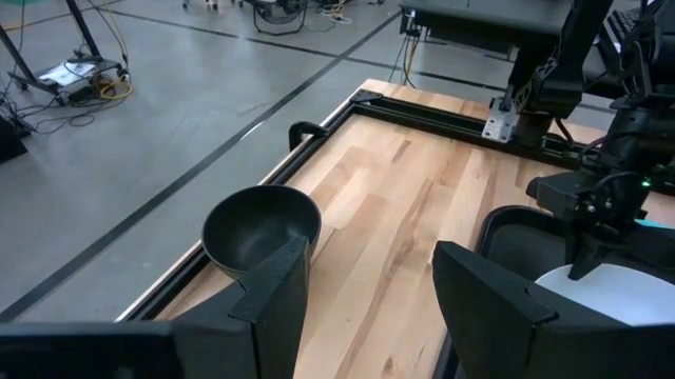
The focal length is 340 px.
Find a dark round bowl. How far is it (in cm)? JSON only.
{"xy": [268, 214], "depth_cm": 49.4}
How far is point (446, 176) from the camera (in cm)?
61.3
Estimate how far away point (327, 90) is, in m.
2.637
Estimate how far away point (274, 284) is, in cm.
7.2
